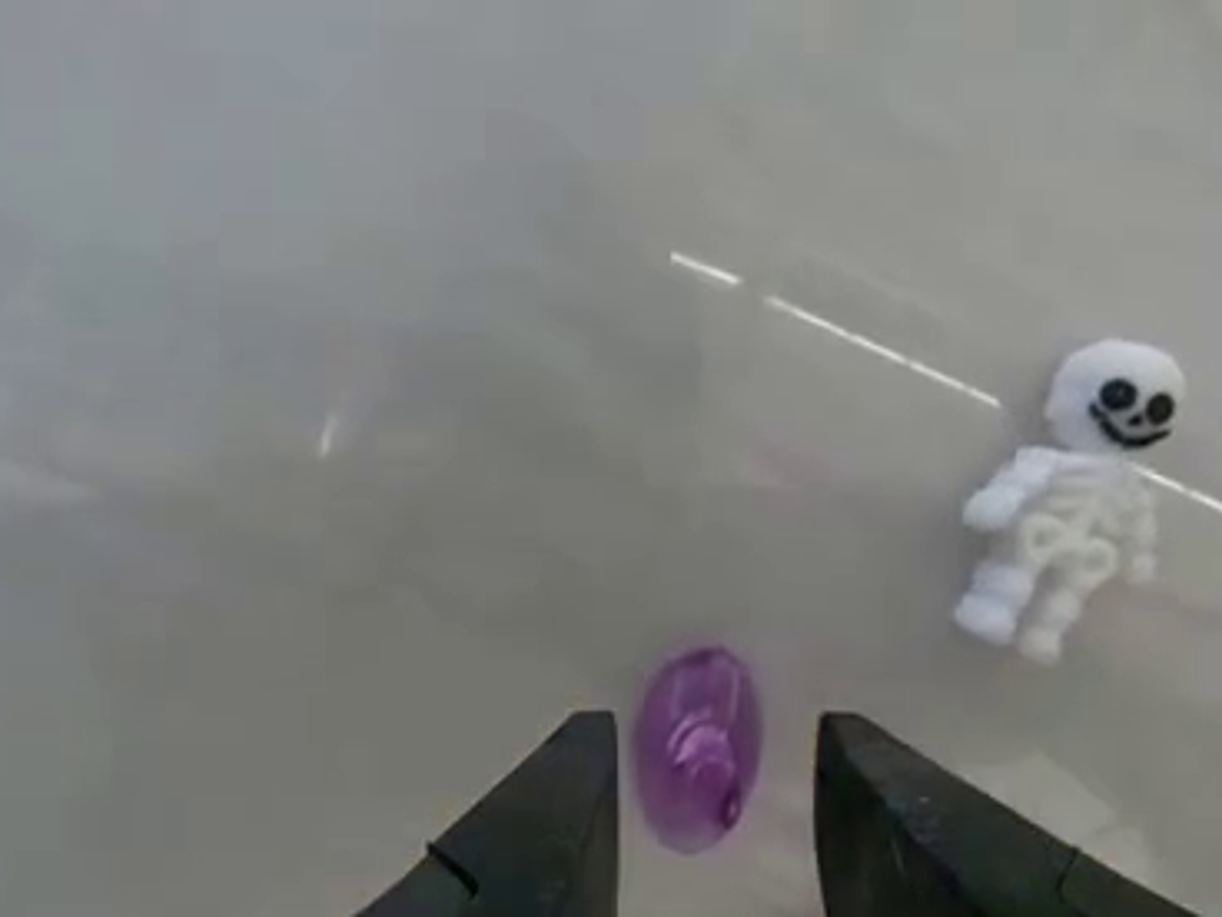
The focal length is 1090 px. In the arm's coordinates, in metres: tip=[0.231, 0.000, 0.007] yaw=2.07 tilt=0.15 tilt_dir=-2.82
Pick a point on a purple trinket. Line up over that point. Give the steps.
Purple trinket: pixel (698, 739)
Going straight down, the gripper lands at: (727, 730)
Offset right in the image ≈ -0.004 m
Offset up in the image ≈ -0.001 m
Image right, in the arm's axes = (cos(yaw), sin(yaw)) = (cos(2.07), sin(2.07)) = (-0.479, 0.878)
Image up, in the arm's axes = (-sin(yaw), cos(yaw)) = (-0.878, -0.479)
Move = offset right × image right + offset up × image up = -0.004 × (-0.479, 0.878) + (-0.001) × (-0.878, -0.479) = (0.003, -0.003) m
Target = tip + move = (0.231, 0.000) + (0.003, -0.003) = (0.234, -0.003) m
Distance to move = √(0.003² + (-0.003)²) = 0.004 m
Lined up to begin with (within 0.02 m)? 0.004 < 0.02, so yes
